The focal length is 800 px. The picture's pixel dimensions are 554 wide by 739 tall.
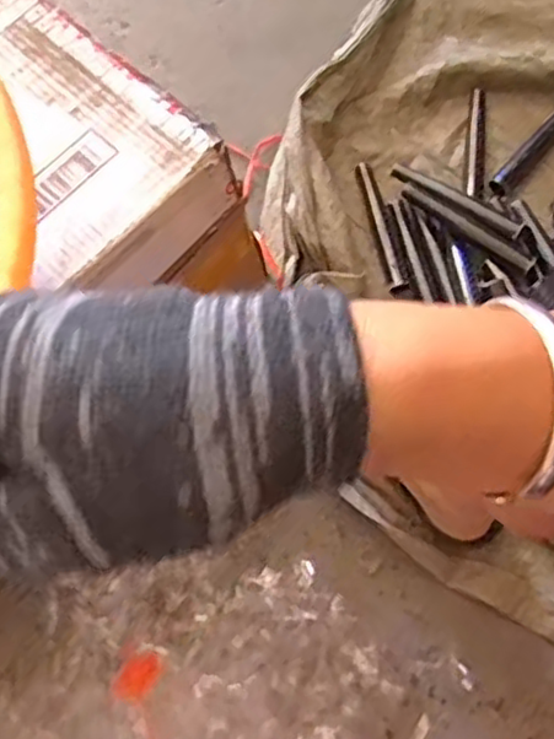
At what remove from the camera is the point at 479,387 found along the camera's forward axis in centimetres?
19.4

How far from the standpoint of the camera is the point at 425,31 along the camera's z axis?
2.847 ft

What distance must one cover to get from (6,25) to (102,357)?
0.490m

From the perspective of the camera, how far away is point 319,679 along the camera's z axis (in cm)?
70.0

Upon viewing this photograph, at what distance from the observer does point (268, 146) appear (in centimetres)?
85.4

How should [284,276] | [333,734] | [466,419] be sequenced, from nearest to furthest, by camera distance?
[466,419] < [333,734] < [284,276]

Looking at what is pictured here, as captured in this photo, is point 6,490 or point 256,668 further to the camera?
point 256,668

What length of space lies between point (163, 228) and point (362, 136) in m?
0.388

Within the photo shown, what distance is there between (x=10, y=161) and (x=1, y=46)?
8.88 inches

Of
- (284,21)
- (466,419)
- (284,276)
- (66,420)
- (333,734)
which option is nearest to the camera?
(66,420)

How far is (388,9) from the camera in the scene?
33.01 inches

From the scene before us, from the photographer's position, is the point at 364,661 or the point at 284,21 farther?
the point at 284,21

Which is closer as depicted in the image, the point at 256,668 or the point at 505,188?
the point at 256,668

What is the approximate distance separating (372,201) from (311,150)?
9.5 centimetres

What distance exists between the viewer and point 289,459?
182 millimetres

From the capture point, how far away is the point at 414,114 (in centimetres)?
84.2

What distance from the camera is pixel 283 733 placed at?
0.675m

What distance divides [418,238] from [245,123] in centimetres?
25.0

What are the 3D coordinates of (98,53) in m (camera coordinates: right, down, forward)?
(-0.125, -0.222, 0.559)

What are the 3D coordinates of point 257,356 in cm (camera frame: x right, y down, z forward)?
(-0.4, -0.3, 18.3)

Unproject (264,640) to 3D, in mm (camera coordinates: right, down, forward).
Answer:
(-8, 223, 695)

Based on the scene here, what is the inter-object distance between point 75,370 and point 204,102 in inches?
30.69

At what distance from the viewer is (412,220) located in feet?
2.639
